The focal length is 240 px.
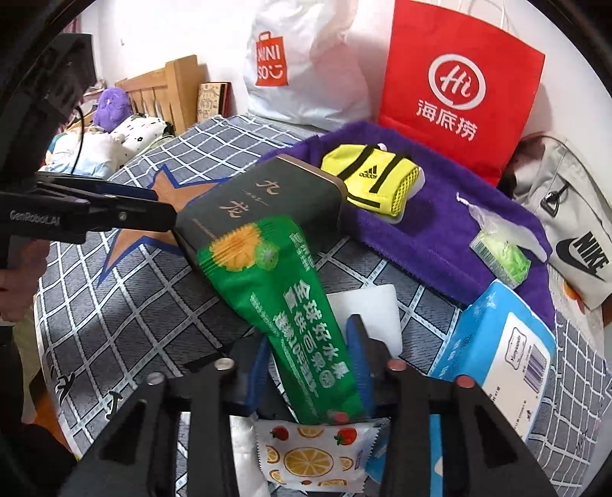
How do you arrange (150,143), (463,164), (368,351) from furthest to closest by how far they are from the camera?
(150,143)
(463,164)
(368,351)

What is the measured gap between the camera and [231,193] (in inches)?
6.34

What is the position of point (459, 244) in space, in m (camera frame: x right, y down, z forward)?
(0.166, -0.018, 0.226)

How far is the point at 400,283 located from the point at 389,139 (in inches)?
9.41

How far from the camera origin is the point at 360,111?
1.117 ft

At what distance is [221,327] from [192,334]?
0.024 m

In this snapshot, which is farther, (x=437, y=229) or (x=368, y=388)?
(x=437, y=229)

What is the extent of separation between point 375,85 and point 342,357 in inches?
17.37

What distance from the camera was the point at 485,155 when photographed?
249 millimetres

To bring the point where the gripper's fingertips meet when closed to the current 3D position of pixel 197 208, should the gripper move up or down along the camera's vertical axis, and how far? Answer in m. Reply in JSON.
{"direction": "up", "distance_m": 0.073}

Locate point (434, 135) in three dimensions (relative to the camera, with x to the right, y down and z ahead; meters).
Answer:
(0.189, -0.190, 0.288)

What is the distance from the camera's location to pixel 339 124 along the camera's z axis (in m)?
0.341

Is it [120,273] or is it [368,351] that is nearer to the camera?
[368,351]

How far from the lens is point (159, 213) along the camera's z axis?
0.122m

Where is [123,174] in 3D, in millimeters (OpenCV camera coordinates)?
(-298, -136, 267)

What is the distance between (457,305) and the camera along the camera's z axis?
0.622 feet

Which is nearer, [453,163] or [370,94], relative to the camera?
[453,163]

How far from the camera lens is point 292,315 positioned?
102mm

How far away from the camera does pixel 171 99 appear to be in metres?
0.630

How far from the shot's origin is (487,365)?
9.8 cm

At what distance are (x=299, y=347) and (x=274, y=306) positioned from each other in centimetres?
2.4

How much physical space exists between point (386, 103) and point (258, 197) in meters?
0.307

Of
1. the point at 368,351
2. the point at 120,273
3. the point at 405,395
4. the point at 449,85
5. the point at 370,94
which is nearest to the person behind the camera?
the point at 405,395

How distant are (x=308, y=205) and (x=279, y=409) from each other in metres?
0.140

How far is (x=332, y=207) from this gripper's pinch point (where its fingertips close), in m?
0.089

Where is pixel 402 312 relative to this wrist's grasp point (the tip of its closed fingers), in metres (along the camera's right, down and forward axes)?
(0.074, 0.006, 0.050)

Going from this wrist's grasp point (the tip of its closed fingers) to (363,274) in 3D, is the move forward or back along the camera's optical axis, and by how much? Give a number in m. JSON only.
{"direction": "forward", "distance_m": 0.071}
